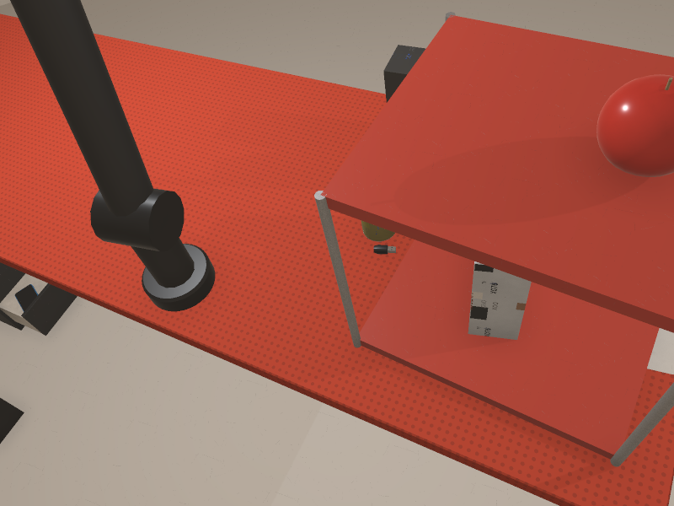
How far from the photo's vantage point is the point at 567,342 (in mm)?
736

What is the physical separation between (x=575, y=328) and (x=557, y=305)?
0.124 feet

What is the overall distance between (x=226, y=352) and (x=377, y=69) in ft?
6.700

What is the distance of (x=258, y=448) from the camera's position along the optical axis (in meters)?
1.680

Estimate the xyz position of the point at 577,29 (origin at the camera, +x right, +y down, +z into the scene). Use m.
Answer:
(1.057, -0.983, 2.556)

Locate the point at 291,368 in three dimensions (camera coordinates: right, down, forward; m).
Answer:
(-0.061, 0.156, 0.788)

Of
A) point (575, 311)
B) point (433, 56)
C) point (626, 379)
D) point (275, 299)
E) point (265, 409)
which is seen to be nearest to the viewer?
point (433, 56)

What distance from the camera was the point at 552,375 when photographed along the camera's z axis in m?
0.714

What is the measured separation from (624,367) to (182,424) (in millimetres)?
1381

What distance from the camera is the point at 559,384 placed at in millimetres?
707

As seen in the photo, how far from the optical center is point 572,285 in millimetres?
455

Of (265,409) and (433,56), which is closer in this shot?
(433,56)

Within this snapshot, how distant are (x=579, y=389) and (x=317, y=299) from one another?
365 millimetres

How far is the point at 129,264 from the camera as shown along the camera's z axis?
93.4cm

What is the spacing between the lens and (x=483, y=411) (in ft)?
2.355

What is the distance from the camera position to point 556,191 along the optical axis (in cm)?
50.8

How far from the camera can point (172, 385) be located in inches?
72.21

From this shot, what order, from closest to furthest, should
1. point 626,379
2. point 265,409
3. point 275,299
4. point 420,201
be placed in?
point 420,201 → point 626,379 → point 275,299 → point 265,409

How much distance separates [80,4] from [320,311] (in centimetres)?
47.7

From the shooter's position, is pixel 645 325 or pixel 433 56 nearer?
pixel 433 56

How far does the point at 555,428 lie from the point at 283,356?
14.02 inches

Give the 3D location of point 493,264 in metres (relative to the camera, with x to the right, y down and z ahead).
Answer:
(0.131, 0.010, 0.488)
